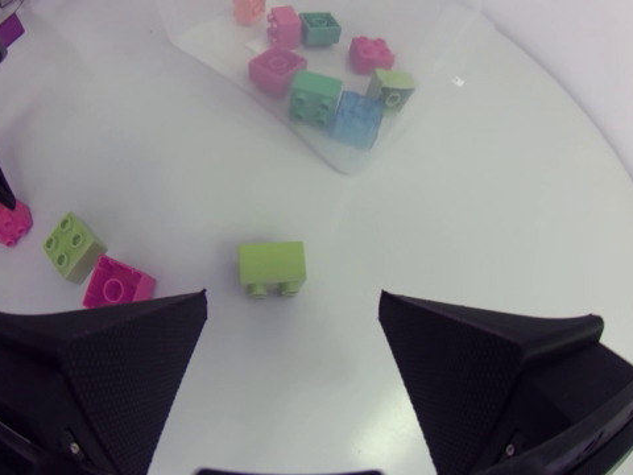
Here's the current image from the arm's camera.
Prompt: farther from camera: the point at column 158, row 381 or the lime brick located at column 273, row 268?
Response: The lime brick located at column 273, row 268.

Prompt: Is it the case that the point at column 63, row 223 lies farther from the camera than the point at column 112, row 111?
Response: No.

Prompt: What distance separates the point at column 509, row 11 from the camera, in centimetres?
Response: 31.5 centimetres.

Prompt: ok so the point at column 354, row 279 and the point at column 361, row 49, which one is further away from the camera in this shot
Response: The point at column 354, row 279.

